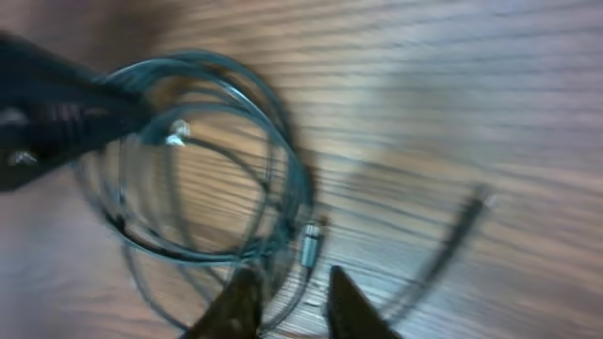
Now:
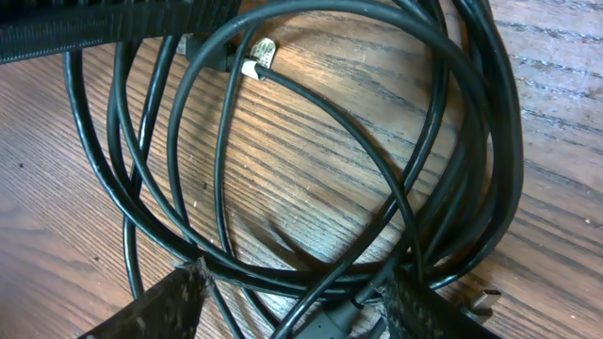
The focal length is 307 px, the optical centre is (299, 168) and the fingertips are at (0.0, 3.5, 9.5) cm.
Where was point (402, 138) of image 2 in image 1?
[260, 157]
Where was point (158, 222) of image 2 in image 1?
[148, 242]
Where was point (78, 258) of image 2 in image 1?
[102, 293]
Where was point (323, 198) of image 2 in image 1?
[233, 201]
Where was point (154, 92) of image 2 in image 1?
[122, 166]
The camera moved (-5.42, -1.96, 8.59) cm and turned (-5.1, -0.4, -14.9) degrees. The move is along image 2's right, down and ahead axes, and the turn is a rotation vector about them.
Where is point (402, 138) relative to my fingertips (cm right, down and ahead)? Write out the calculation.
Same point in image 1: (260, 157)
Lens distortion: small
Without the rotation = (260, 157) rotated by (5.1, 0.4, 14.9) degrees = (270, 120)
Disparity in x = 270 - 402 = -132 px
Pixels from centre = 270 - 299 = -29 px
Depth = (focal length * move right - pixels from centre * move ahead) / disparity = (307 * (-5.42) - (-29) * 8.59) / (-132) = (-1663.94 - (-249.11)) / (-132) = -1414.83 / (-132) = 10.7 cm
Right of the camera = (x - centre x) * depth / focal length = (402 - 299) * 10.7 / 307 = 3.6 cm
Down from the camera = (y - centre y) * depth / focal length = (138 - 168) * 10.7 / 307 = -1.0 cm
From the fingertips = (right, down, depth) - fingertips = (3.6, -1.0, 10.7) - (0.0, 3.5, 9.5) = (3.6, -4.5, 1.2) cm
Between the fingers? no
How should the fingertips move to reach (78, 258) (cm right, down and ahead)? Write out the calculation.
Same point in image 1: (102, 293)
Lens distortion: small
Without the rotation = (102, 293) rotated by (5.1, 0.4, 14.9) degrees = (88, 210)
Disparity in y = 210 - 258 = -48 px
Pixels from centre = 210 - 168 = 42 px
Depth = (focal length * move down - pixels from centre * move ahead) / disparity = (307 * (-1.96) - 42 * 8.59) / (-48) = (-601.72 - 360.78) / (-48) = -962.5 / (-48) = 20.1 cm
Right of the camera ≈ -14.6 cm
Down from the camera ≈ 6.0 cm
From the fingertips = (right, down, depth) - fingertips = (-14.6, 6.0, 20.1) - (0.0, 3.5, 9.5) = (-14.6, 2.5, 10.6) cm
Between the fingers? no
